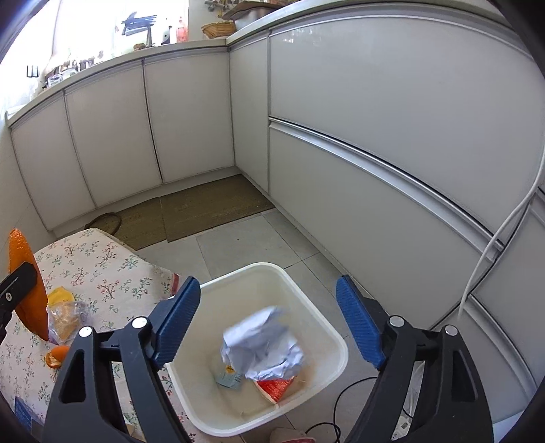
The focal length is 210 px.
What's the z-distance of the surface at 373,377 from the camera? The surface at 373,377 sits about 38.0 centimeters away.
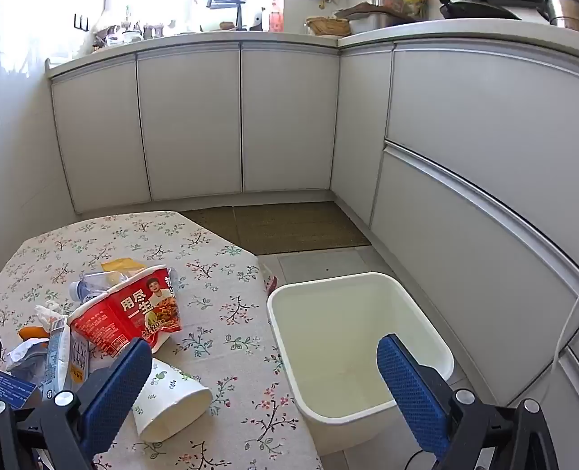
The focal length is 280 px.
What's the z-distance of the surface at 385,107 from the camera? The surface at 385,107 sits about 77.4 centimeters away.
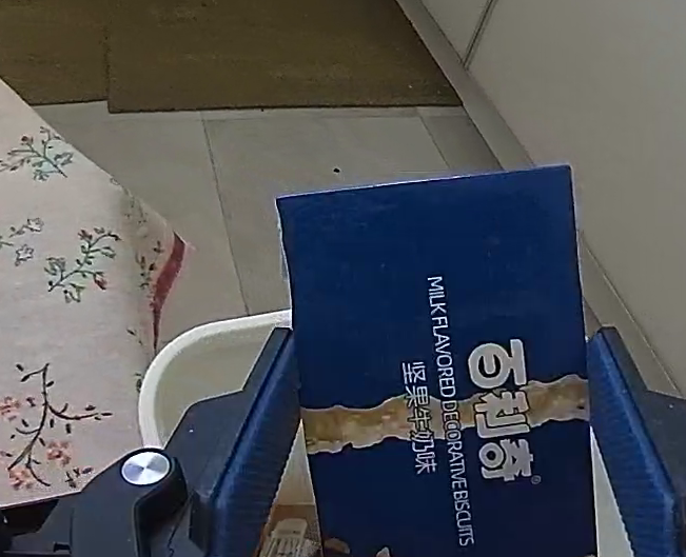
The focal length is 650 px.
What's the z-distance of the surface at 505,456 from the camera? The surface at 505,456 sits about 11.5 centimeters away.
